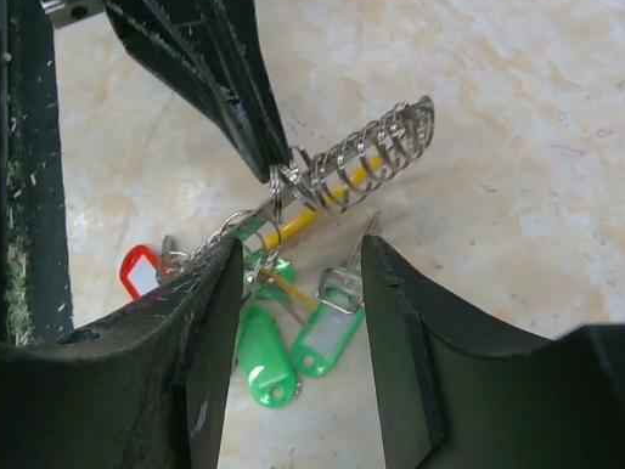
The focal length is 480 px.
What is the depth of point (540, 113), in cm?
28.3
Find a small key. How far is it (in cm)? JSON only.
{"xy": [343, 277], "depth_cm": 24.4}
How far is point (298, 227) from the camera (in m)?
0.243
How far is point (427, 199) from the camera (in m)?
0.262
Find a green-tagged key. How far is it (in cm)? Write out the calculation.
Pixel: (262, 352)
Endpoints: (239, 366), (285, 347)
Size in pixels = √((285 − 239)² + (366 − 347)²) = 50 px
Actual size ≈ 2.3 cm
Distance from the camera = focal length × actual size ÷ size in pixels = 480 × 2.3 ÷ 50 = 22.1 cm
